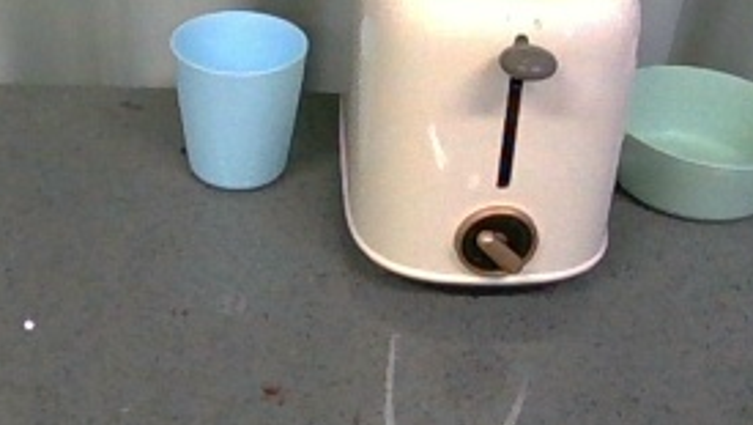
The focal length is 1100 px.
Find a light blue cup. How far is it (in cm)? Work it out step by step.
Pixel: (239, 138)
Edges: (239, 12), (239, 187)
Span in pixels = 187 − 12 = 175 px
Actual span ≈ 10.6 cm
Depth = focal length × actual span / span in pixels = 1100 × 10.6 / 175 = 66.6 cm
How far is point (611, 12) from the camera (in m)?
0.488
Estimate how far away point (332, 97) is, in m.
0.752
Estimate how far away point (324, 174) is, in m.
0.664
